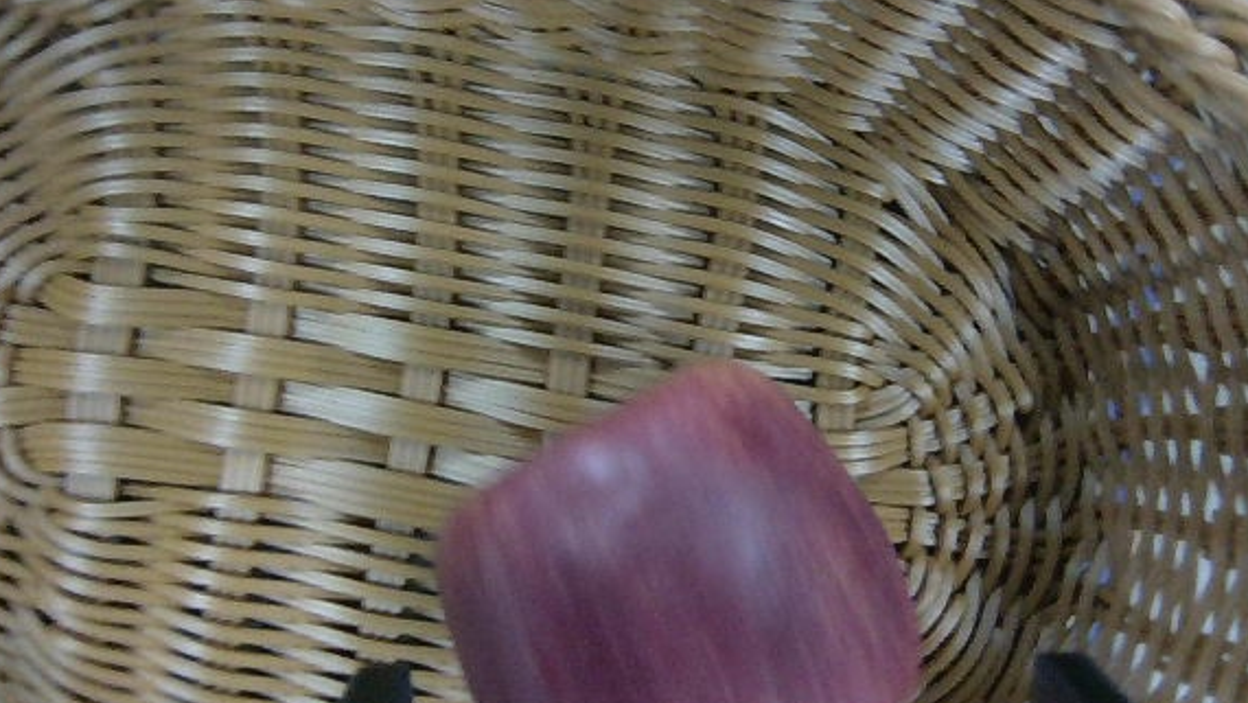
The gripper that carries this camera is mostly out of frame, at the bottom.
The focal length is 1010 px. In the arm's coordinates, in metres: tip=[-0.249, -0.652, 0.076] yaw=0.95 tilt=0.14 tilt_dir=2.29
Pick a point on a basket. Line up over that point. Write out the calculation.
Basket: at (382, 128)
Spot straight below the gripper: (718, 688)
Offset right in the picture ≈ -0.065 m
Offset up in the picture ≈ 0.103 m
Picture right, in the arm's axes = (cos(yaw), sin(yaw)) = (cos(0.95), sin(0.95)) = (0.582, 0.813)
Picture up, in the arm's axes = (-sin(yaw), cos(yaw)) = (-0.813, 0.582)
Move = offset right × picture right + offset up × picture up = -0.065 × (0.582, 0.813) + 0.103 × (-0.813, 0.582) = (-0.122, 0.007) m
Goal = tip + move = (-0.249, -0.652) + (-0.122, 0.007) = (-0.371, -0.645) m
Distance to move = √((-0.122)² + 0.007²) = 0.122 m
Lined up before the move (within 0.02 m)? 0.122 ≥ 0.02, so no
